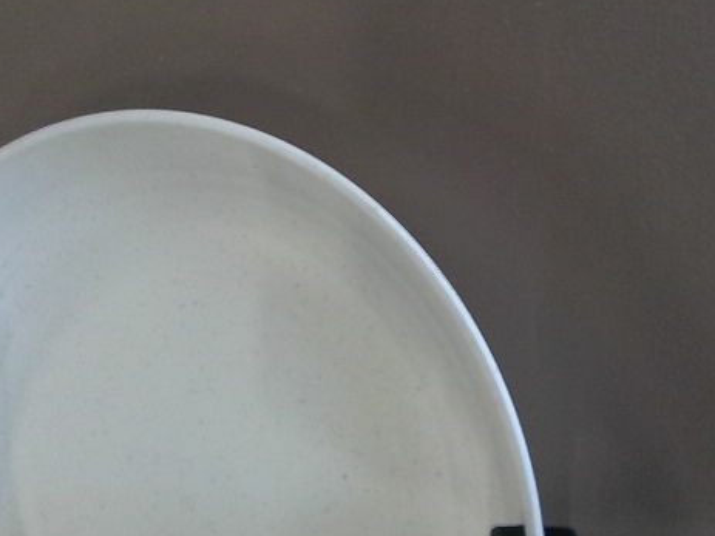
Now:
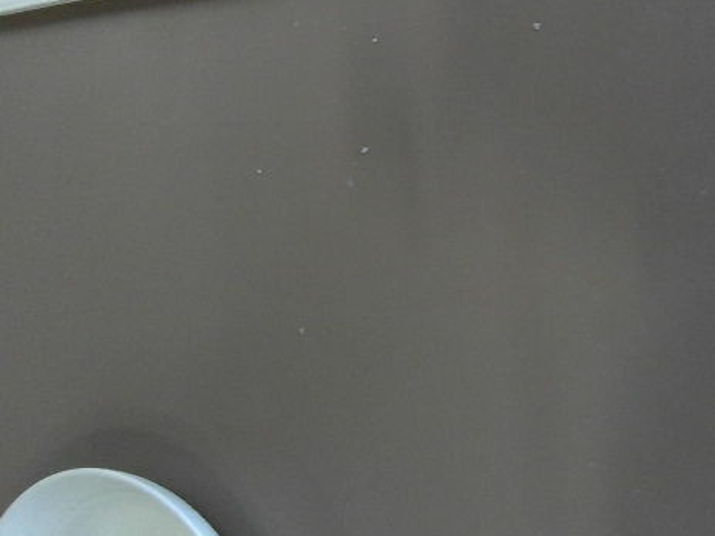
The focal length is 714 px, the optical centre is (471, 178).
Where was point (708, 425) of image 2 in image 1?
out of view
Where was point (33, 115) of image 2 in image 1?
out of view
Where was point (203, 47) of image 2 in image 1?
out of view
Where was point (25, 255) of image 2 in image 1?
out of view
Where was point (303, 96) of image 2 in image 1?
out of view
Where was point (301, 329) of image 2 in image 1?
out of view
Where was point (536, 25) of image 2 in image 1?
out of view
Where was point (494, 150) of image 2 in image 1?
out of view
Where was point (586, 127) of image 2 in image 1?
out of view
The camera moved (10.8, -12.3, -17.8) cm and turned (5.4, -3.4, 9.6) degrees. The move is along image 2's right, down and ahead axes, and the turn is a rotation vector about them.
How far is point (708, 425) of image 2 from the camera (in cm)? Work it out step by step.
Same point in image 1: out of view, so can't triangulate
Estimated depth ≈ 27.7 cm
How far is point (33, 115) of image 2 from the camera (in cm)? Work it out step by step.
Same point in image 1: out of view, so can't triangulate
Estimated depth ≈ 42.2 cm
